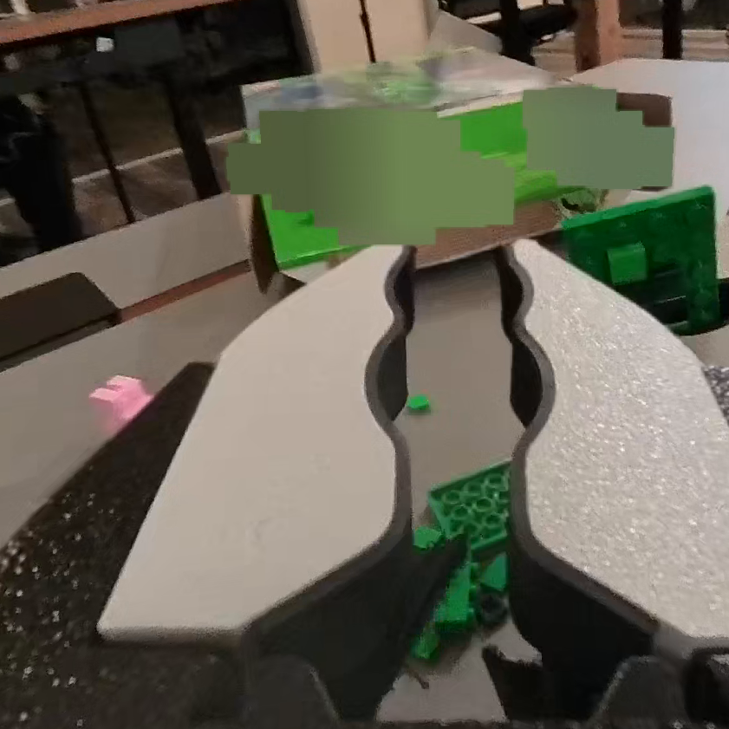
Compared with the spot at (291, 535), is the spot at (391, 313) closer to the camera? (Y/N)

N

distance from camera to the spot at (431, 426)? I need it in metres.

0.287

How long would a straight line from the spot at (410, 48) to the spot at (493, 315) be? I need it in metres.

4.465

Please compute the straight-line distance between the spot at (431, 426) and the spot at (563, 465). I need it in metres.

0.208

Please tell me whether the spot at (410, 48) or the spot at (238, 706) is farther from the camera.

spot at (410, 48)

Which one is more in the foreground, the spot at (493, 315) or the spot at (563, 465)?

spot at (563, 465)

